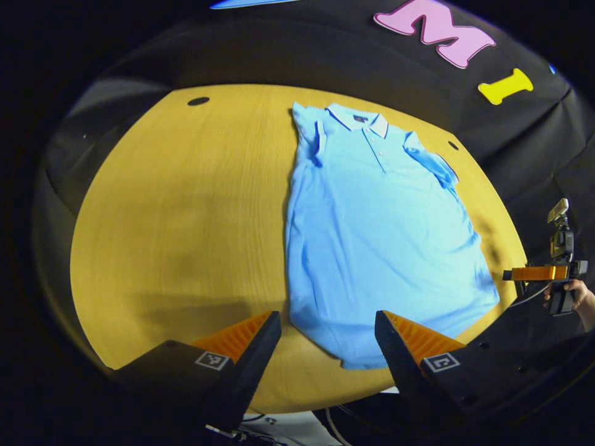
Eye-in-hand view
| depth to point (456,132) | 23.1 inches |
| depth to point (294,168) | 11.3 inches |
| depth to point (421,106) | 18.7 inches |
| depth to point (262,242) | 9.0 inches |
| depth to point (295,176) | 10.7 inches |
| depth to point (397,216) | 10.9 inches |
